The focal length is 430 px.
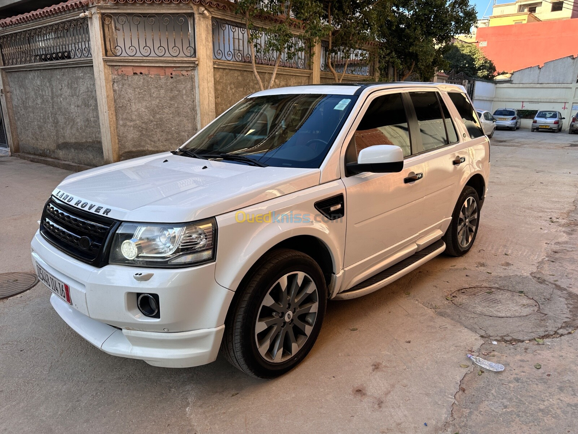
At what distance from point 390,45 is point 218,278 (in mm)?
14838

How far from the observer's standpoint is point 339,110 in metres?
3.35

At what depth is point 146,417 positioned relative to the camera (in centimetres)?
252

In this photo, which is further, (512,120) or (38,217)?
(512,120)

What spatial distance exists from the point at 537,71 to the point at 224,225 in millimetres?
40674

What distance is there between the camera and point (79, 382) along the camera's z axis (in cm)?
282

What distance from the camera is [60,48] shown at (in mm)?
9930

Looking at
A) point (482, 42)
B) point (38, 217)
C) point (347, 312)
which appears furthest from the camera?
point (482, 42)

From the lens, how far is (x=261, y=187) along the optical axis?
2.62 meters

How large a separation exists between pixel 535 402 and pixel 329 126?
2259 mm

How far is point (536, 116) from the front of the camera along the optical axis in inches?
1166

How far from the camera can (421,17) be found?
14742mm

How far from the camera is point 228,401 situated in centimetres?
266

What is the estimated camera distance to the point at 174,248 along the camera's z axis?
7.54 ft

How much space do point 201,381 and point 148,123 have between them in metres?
7.46

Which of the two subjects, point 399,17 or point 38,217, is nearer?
point 38,217

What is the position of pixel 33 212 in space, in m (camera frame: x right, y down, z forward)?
(-4.01, -0.08, 6.77)

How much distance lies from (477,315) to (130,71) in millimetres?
8140

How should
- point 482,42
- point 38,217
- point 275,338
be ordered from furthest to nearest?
point 482,42 → point 38,217 → point 275,338

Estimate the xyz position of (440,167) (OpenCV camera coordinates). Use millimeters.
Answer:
(1431, -470, 4078)

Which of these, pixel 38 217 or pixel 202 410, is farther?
pixel 38 217

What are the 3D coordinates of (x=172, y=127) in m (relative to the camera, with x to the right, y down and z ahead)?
(-2.51, -1.93, 9.27)

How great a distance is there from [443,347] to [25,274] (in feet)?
13.6
